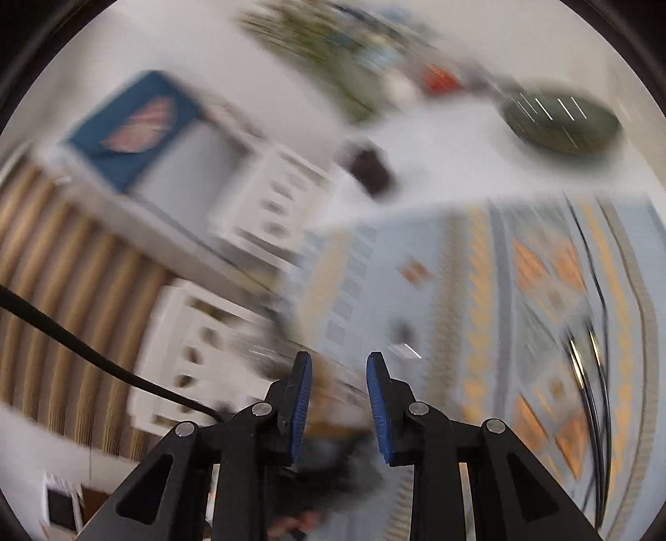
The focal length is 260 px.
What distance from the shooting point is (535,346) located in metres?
0.21

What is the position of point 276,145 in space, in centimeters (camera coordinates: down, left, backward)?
(-43.0, 16.9, -64.1)

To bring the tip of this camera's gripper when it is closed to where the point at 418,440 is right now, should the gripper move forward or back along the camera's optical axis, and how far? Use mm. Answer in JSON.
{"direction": "back", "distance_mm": 63}

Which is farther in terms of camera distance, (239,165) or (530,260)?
(239,165)

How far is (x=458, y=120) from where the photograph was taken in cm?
47.5

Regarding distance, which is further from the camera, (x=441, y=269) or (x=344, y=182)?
(x=344, y=182)

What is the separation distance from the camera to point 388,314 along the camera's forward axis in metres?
0.35

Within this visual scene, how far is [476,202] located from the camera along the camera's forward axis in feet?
1.15

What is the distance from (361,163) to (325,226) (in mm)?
170

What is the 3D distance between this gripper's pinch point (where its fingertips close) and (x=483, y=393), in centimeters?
19.8

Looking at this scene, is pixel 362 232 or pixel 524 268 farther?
pixel 362 232

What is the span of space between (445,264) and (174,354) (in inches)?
22.27

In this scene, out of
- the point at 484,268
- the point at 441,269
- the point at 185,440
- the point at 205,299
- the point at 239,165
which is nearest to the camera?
the point at 185,440

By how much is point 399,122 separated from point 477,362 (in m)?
0.68

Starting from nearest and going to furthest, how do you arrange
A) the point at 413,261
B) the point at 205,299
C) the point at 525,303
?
1. the point at 525,303
2. the point at 413,261
3. the point at 205,299

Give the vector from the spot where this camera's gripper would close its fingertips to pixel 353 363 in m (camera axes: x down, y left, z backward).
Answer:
(0.057, -0.024, -0.209)

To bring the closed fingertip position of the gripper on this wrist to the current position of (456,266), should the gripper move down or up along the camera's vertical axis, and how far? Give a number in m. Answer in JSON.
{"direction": "up", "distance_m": 0.074}

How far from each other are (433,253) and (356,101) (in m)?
0.62

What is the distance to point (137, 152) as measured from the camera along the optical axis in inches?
24.15

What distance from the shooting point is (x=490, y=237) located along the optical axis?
309 millimetres

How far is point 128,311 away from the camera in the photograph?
108.1 cm

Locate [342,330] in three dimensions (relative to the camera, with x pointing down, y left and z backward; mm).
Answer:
(53, -12, -377)

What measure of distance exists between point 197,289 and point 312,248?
0.29m

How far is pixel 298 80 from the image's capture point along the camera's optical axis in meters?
0.55

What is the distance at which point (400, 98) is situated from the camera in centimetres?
57.5

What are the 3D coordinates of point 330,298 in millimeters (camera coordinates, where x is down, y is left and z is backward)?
(7, 6, -424)

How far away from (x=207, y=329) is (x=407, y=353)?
460 mm
